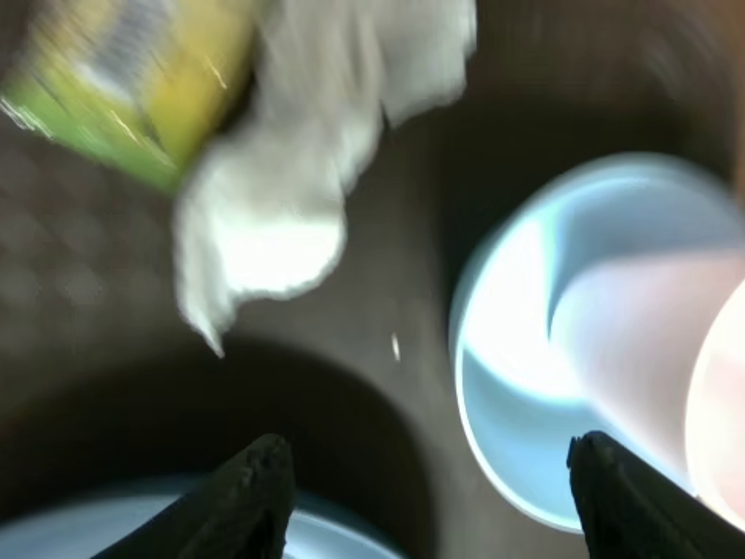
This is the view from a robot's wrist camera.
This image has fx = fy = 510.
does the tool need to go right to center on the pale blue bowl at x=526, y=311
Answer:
Yes
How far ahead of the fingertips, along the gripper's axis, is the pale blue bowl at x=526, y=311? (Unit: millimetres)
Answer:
99 millimetres
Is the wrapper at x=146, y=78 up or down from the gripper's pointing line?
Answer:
Up
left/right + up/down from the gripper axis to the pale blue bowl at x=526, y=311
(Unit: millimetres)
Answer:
38 millimetres right, 24 millimetres down
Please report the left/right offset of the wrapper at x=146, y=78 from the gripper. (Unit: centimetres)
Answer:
7.6 centimetres left
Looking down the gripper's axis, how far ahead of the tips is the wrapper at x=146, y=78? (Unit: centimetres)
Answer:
7.6 centimetres
